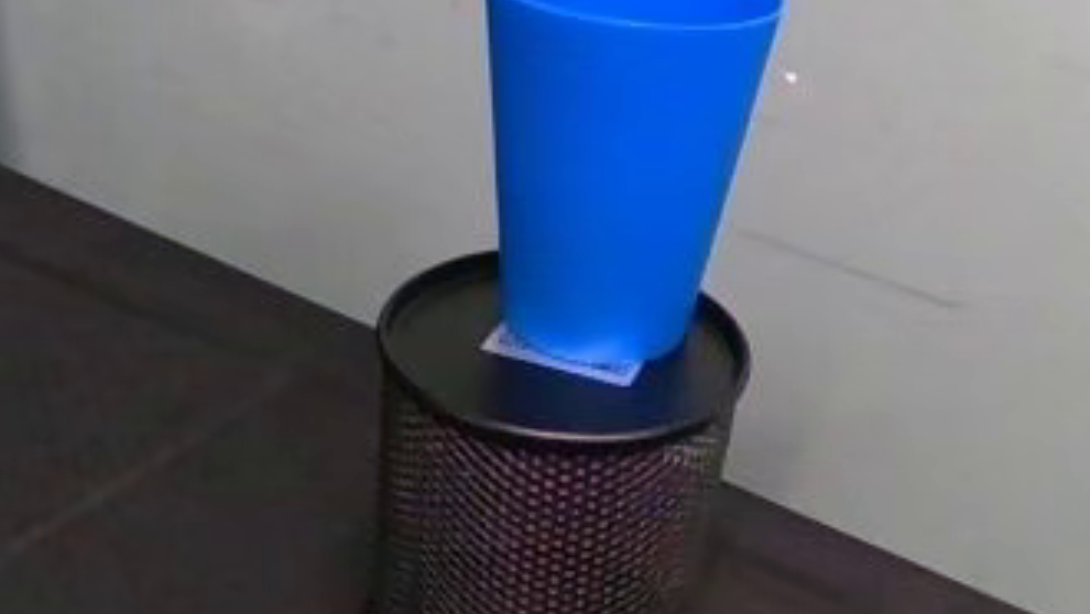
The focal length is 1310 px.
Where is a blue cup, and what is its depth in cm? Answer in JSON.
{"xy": [622, 146], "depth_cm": 25.8}
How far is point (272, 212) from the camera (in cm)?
88.9
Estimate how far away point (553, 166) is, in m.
0.27
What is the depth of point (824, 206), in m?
0.66
